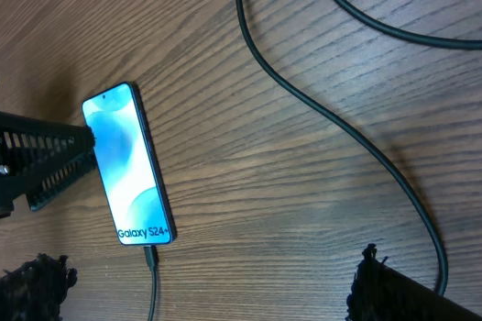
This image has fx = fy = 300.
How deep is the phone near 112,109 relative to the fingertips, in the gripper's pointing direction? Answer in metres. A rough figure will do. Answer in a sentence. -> To be level with the phone near 112,109, the gripper must still advance 0.21m.
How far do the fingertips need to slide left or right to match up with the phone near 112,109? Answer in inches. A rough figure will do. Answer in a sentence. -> Laterally, the phone near 112,109 lies away from the gripper tips by 4in left.
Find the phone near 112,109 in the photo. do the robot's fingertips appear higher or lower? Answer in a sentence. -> The robot's fingertips are lower in the photo.
